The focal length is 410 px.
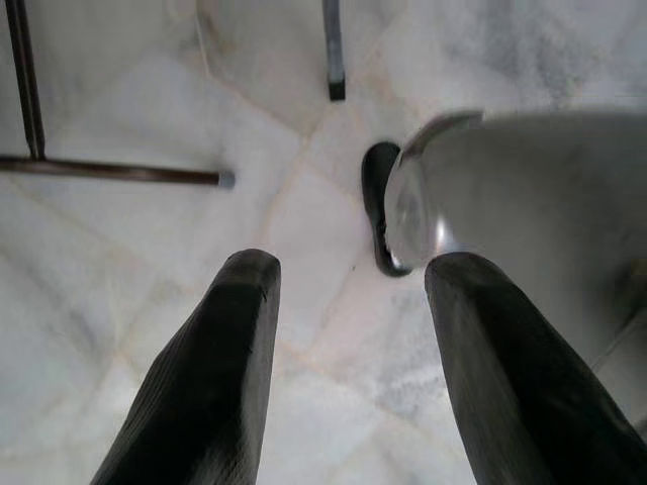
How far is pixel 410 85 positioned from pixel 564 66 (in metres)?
0.22

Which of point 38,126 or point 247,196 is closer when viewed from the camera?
point 38,126

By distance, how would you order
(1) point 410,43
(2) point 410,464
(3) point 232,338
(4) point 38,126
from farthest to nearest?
(2) point 410,464 → (1) point 410,43 → (4) point 38,126 → (3) point 232,338

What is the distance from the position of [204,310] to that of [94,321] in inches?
26.22

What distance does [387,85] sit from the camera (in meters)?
0.58

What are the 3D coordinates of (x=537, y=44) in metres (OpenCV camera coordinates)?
(0.300, -0.285, 0.582)

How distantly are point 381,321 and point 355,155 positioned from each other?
25.0 centimetres

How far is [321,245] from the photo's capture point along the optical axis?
60.8cm

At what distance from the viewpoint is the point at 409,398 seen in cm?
63.2

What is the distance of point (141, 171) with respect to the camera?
0.51 metres

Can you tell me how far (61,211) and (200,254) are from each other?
219 mm

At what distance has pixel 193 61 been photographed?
586mm

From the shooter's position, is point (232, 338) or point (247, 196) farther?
point (247, 196)

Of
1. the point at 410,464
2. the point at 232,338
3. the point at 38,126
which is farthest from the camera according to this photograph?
the point at 410,464

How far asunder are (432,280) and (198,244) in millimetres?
557

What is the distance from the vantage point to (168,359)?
61mm

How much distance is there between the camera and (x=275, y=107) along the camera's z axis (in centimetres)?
59.0

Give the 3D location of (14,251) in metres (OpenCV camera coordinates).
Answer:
(-0.475, 0.010, 0.620)

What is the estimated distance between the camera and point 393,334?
2.036ft

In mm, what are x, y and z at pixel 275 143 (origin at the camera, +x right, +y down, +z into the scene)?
(-75, -145, 595)

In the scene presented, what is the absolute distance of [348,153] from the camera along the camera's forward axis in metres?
0.59

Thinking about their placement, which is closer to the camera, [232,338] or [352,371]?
[232,338]
